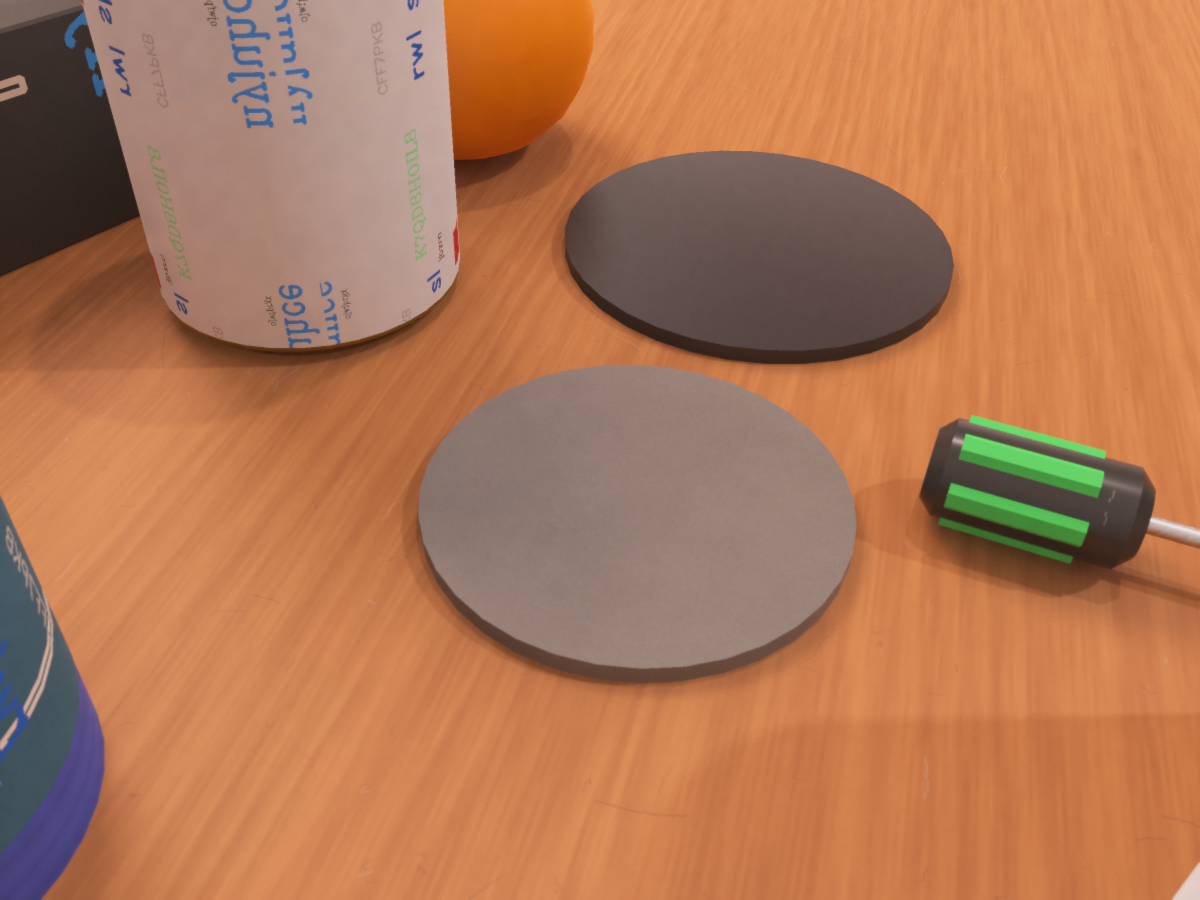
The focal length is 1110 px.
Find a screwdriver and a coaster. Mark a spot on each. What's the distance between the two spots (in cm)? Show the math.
Screwdriver: pixel (1042, 494), depth ~ 20.6 cm
Coaster: pixel (758, 257), depth ~ 29.3 cm
Offset across the image ~ 7.1 cm
Depth offset = 29.3 - 20.6 = 8.7 cm
Straight-line distance = sqrt(offset across the image**2 + depth offset**2) = sqrt(7.1**2 + 8.7**2) = 11.2 cm
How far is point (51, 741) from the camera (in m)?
0.157
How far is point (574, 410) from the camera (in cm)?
24.2
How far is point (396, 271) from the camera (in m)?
0.254
